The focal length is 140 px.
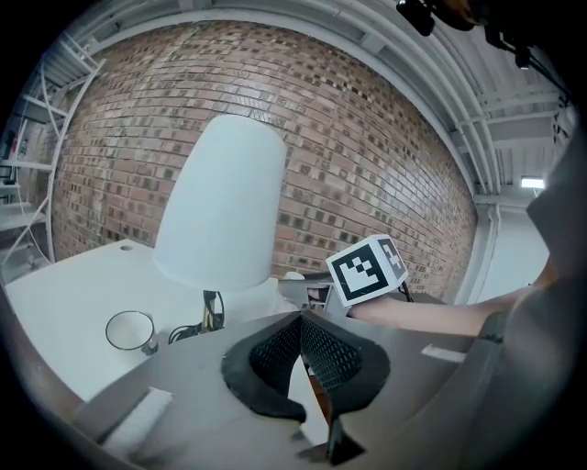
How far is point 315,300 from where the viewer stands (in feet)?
0.629

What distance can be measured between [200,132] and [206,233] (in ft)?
2.180

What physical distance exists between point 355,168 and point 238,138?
0.711m

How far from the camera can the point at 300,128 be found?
558 mm

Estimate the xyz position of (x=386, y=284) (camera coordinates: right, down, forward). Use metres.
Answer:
(0.091, 0.049, 0.123)

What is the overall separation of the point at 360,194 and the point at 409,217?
0.488 m

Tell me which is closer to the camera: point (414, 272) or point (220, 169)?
point (220, 169)

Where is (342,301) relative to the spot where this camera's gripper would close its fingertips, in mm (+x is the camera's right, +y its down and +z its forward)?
(44, 22, 38)

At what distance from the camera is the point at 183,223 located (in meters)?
0.105

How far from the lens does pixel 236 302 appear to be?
0.400 metres

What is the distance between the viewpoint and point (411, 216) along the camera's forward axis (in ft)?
2.739

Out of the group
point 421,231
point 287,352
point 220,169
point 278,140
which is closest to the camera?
point 287,352

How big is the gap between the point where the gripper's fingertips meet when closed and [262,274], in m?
0.066

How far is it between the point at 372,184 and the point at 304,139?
0.448 m

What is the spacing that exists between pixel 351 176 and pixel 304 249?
44.8cm

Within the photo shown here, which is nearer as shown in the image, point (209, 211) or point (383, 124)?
point (209, 211)

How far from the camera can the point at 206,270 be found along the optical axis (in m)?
0.111

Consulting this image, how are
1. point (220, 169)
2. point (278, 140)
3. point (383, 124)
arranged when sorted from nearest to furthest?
1. point (220, 169)
2. point (278, 140)
3. point (383, 124)

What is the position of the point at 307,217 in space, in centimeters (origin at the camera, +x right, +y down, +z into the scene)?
(4.9, -9.0, 64.1)

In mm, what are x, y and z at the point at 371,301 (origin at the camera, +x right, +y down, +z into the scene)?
(91, 81, 150)

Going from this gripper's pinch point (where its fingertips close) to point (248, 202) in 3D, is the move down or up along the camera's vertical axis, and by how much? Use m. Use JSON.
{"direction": "up", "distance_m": 0.086}

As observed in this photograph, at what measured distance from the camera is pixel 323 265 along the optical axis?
0.709 metres

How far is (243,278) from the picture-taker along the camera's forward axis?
0.133 m

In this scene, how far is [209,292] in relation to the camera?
175mm

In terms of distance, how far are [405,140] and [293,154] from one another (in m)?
0.876

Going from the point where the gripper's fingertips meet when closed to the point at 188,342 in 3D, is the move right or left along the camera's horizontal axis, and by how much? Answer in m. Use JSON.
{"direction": "left", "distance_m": 0.068}

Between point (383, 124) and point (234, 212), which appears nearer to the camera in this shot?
point (234, 212)
